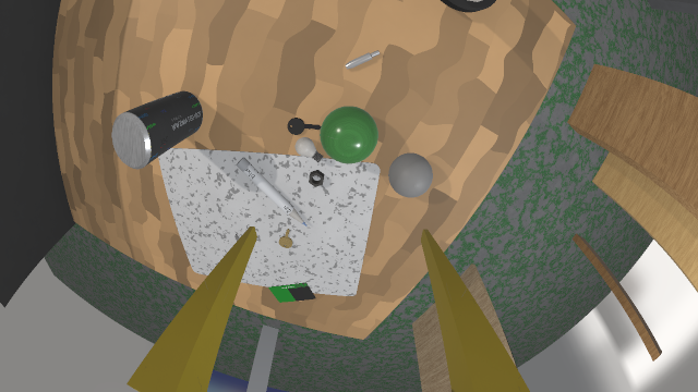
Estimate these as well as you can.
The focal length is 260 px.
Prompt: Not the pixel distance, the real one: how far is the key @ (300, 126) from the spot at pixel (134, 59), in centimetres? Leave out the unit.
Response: 29.4

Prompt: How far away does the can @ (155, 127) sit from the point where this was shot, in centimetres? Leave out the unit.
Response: 20.8

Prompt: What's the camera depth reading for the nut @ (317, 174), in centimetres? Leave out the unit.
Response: 33.9

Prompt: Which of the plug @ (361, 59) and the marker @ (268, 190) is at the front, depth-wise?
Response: plug

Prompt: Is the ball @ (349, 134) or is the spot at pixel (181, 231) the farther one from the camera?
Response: spot at pixel (181, 231)

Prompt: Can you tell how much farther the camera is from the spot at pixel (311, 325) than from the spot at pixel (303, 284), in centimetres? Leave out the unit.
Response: 8.4

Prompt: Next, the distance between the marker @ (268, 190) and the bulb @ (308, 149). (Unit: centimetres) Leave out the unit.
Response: 8.8

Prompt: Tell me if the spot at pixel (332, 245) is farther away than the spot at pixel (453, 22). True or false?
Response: true

